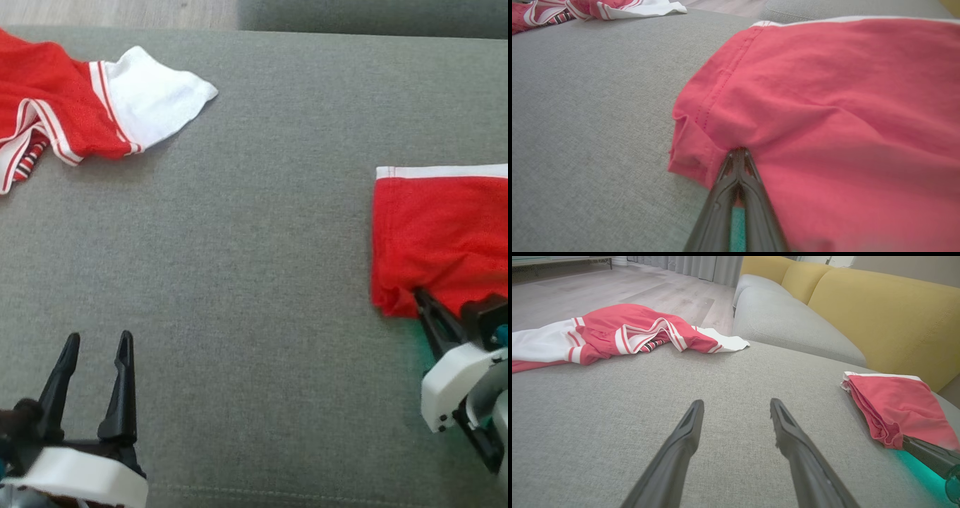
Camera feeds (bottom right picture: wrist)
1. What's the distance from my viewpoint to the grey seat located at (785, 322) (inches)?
28.7
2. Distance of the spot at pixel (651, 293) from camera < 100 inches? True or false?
true
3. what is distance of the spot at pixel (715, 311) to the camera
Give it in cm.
184.3
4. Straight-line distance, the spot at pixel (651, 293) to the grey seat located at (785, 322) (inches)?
69.3
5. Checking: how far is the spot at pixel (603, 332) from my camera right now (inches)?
10.4
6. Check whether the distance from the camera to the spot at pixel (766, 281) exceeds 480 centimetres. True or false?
false
